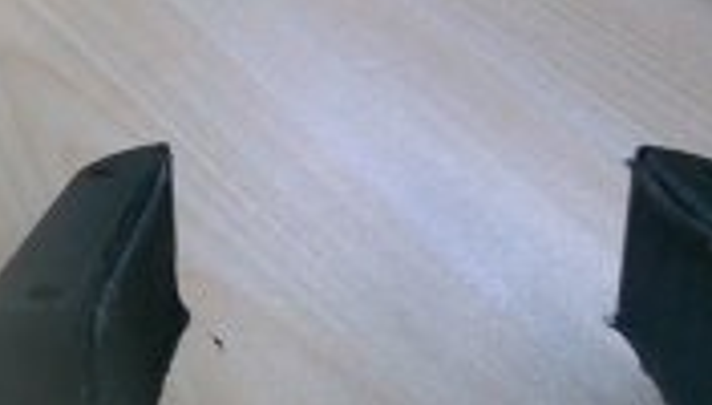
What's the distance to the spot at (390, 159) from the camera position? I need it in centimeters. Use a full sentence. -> From where the picture was taken, the spot at (390, 159) is about 16.0 cm away.
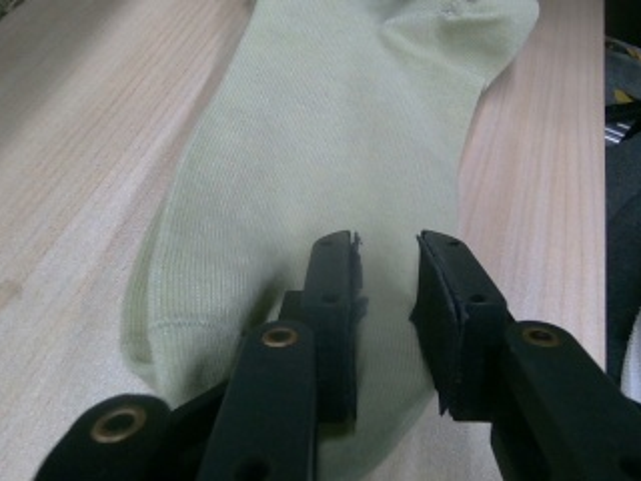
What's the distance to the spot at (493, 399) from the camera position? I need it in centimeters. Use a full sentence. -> From where the picture was taken, the spot at (493, 399) is about 7.1 cm away.
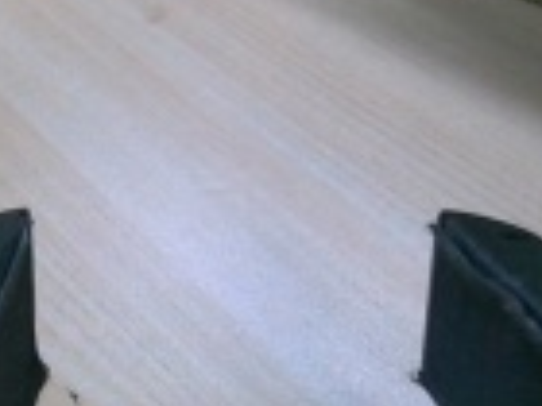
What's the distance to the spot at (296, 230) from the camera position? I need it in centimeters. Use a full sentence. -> From where the picture was taken, the spot at (296, 230) is about 16.6 cm away.
